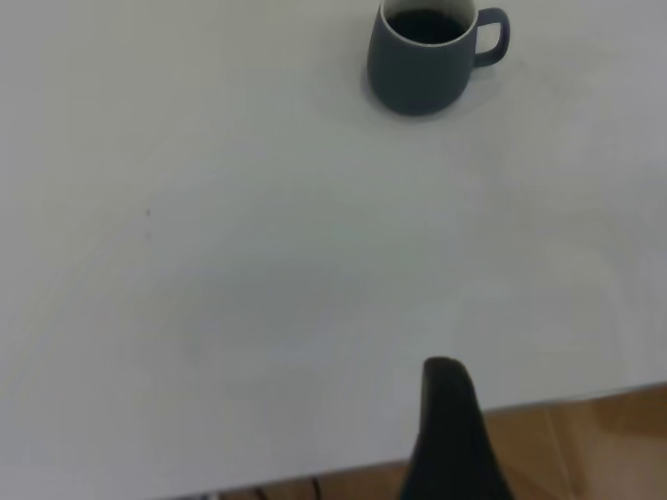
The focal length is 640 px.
Q: Judging by depth only, is pixel (568, 57) nearer to the viewer than pixel (165, 327)?
[A] No
[B] Yes
A: [A]
Q: which is nearer, pixel (77, 349) or pixel (152, 131)
[A] pixel (77, 349)
[B] pixel (152, 131)
A: [A]
Q: Which object has the greater depth, pixel (328, 190) or pixel (237, 444)?
[A] pixel (328, 190)
[B] pixel (237, 444)
A: [A]
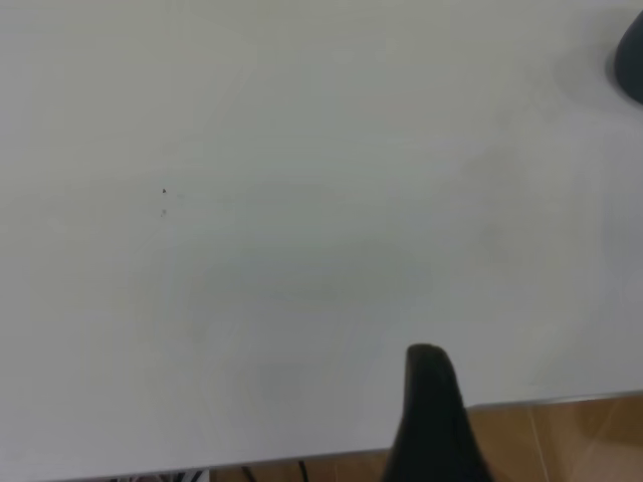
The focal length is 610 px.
Q: Judging by depth only, is pixel (199, 367) nearer to the viewer than pixel (399, 417)?
[A] No
[B] Yes
A: [A]
Q: which is nearer, pixel (573, 79) or pixel (537, 257)
[A] pixel (573, 79)
[B] pixel (537, 257)
A: [B]
Q: Which object has the greater depth, pixel (54, 305) or pixel (510, 118)?
[A] pixel (54, 305)
[B] pixel (510, 118)
A: [B]
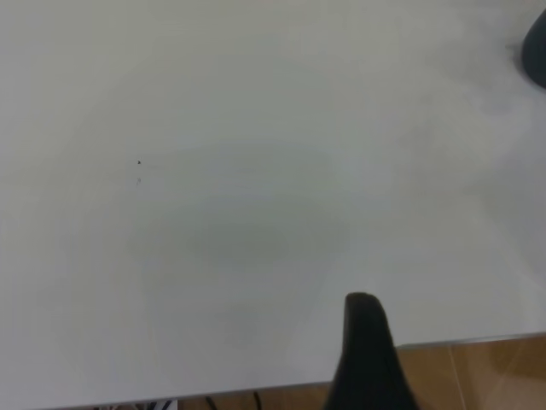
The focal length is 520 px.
Q: Which object has the greater depth, pixel (256, 338) or pixel (462, 79)?
[A] pixel (256, 338)
[B] pixel (462, 79)
A: [B]
